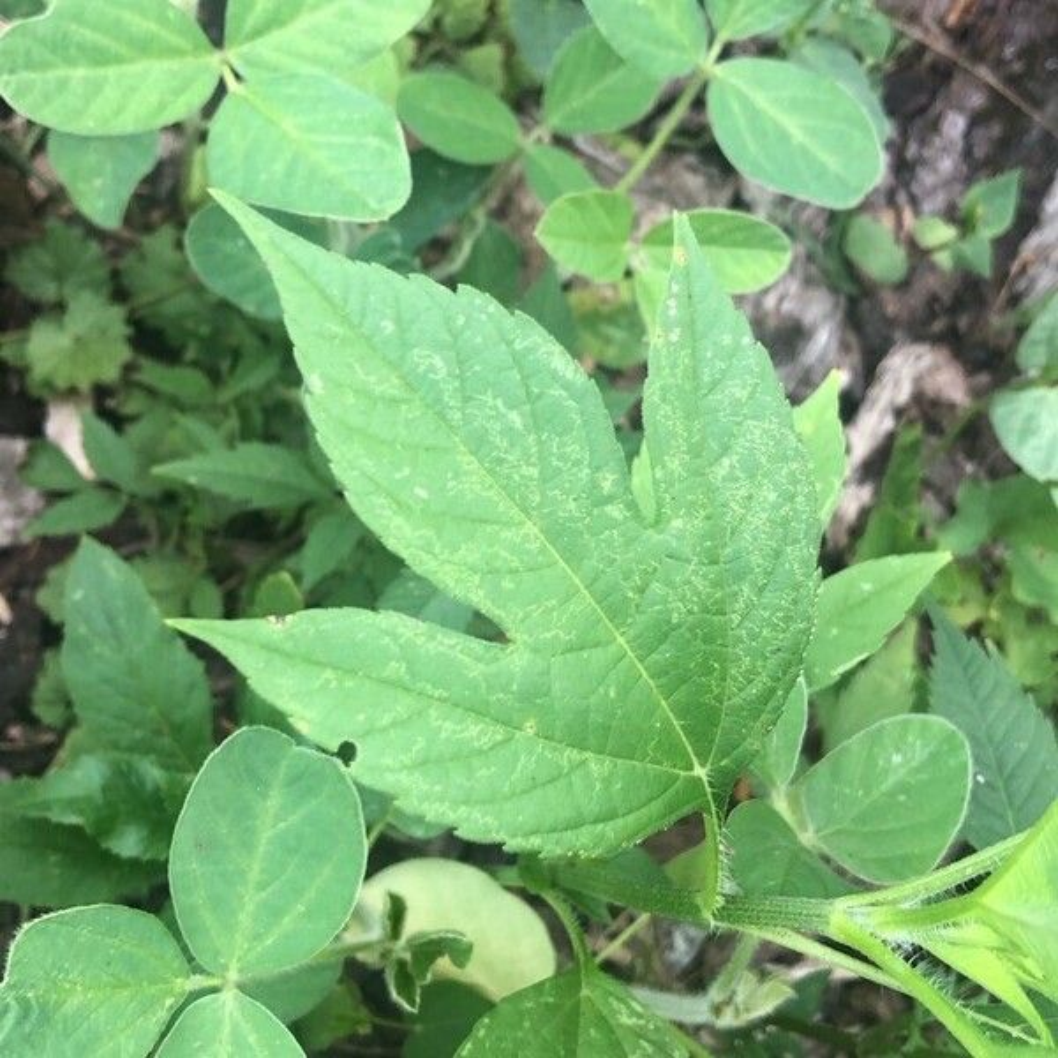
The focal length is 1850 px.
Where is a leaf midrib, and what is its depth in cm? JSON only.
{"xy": [531, 524], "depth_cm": 28.8}
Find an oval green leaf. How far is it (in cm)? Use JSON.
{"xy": [265, 854], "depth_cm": 32.4}
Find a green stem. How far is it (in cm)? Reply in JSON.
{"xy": [937, 879], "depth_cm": 29.1}
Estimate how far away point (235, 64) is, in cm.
37.6
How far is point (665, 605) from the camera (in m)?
0.292
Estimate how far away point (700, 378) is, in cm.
28.6
